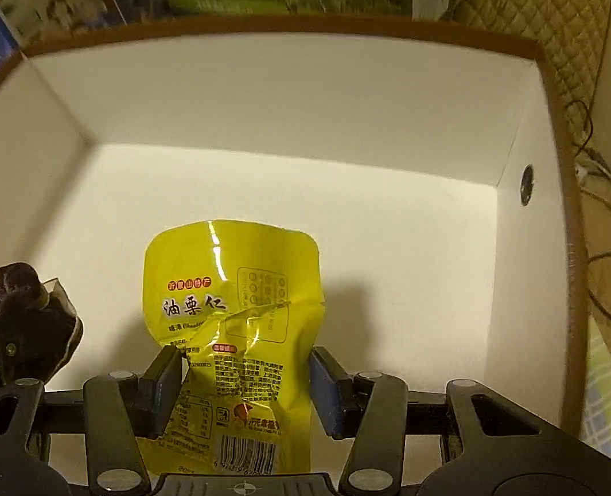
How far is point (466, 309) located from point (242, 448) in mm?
159

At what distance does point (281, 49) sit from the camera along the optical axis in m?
0.21

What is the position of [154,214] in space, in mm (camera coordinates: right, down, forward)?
(-105, -24, 288)

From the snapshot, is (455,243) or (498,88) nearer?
(498,88)

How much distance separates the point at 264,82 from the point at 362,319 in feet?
0.48

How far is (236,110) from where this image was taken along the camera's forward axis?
0.27m

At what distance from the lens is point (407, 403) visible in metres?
0.09

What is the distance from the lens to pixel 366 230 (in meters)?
0.26

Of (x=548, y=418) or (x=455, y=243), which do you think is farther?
(x=455, y=243)

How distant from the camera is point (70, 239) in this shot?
28.8 cm

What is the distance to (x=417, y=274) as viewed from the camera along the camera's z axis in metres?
0.24

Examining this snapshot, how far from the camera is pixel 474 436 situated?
6.8 centimetres

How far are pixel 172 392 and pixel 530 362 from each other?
0.427 feet

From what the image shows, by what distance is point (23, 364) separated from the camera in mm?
133

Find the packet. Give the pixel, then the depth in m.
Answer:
(233, 315), 0.133 m

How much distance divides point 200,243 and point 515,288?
0.15 metres

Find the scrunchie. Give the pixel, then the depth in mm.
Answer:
[15, 295], 142 mm

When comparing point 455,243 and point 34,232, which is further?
point 34,232

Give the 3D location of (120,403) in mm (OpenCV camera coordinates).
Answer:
(-37, 32, 77)
